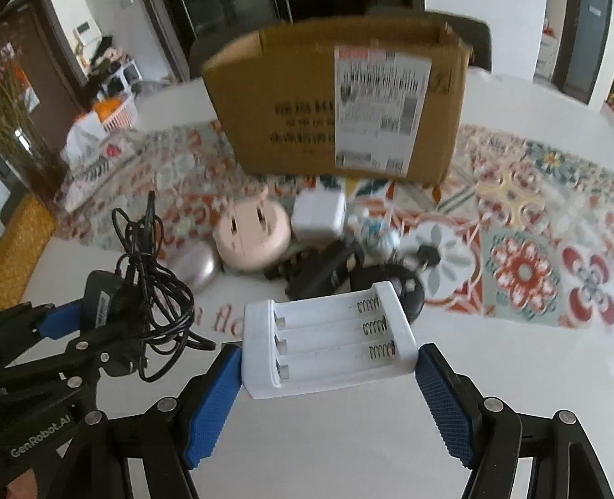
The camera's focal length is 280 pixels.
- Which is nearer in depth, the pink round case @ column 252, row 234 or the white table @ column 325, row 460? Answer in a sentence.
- The nearer to the camera, of the pink round case @ column 252, row 234 and the white table @ column 325, row 460, is the white table.
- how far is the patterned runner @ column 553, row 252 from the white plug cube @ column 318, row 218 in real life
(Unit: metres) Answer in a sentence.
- A string stretched from the white plug cube @ column 318, row 218 to the patterned runner @ column 553, row 252 would measure 0.241 meters.
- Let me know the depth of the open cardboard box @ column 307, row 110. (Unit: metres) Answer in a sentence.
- The distance between the camera and the open cardboard box @ column 307, row 110 comes out to 0.232 meters.
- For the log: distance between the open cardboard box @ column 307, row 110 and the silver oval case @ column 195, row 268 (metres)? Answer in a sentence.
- The actual distance between the open cardboard box @ column 307, row 110 and the silver oval case @ column 195, row 268 is close to 0.175 meters.
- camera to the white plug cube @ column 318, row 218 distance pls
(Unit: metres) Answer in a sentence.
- The white plug cube @ column 318, row 218 appears at a camera distance of 0.241 meters.
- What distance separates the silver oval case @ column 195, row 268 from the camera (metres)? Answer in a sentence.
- Relative to the camera, the silver oval case @ column 195, row 268 sits at a depth of 0.244 meters.
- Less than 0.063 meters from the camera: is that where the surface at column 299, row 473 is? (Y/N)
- N
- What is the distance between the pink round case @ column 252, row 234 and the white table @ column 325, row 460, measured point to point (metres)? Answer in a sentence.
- The pink round case @ column 252, row 234 and the white table @ column 325, row 460 sit about 0.190 meters from each other.
